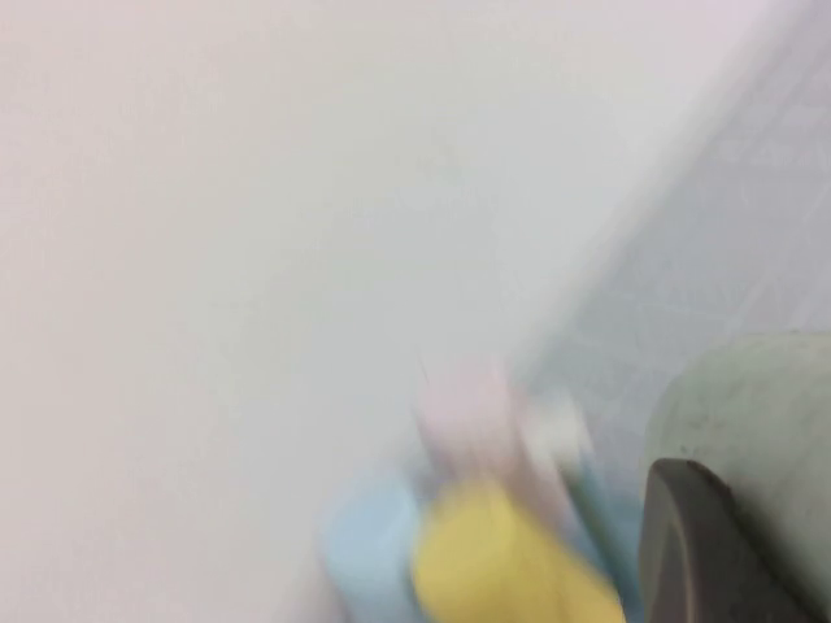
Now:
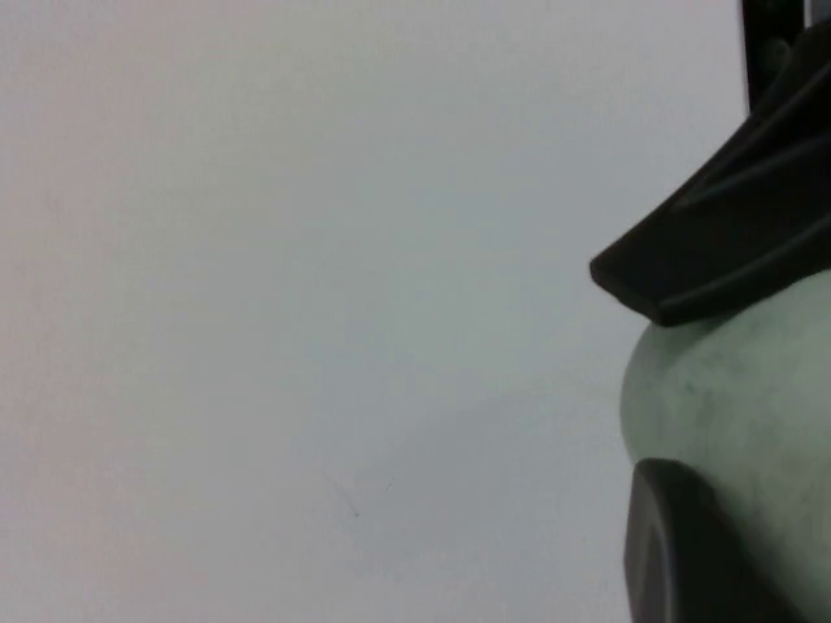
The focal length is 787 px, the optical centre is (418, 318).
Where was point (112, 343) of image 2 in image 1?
out of view
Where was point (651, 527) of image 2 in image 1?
on the gripper
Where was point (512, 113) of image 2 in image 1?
out of view
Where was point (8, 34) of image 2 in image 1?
out of view
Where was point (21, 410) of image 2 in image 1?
out of view
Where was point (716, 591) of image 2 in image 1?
on the gripper
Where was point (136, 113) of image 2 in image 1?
out of view
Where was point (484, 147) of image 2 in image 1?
out of view
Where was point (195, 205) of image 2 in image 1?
out of view
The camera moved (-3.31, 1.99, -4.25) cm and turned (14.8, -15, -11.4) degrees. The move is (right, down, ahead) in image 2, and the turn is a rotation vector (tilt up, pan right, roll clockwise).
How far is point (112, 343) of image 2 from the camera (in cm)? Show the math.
Match in image 1: out of view, so can't triangulate
Estimated depth ≈ 47.6 cm
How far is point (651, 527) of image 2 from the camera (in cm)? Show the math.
Match in image 1: it moves with the camera, so can't triangulate
Estimated depth ≈ 10.0 cm
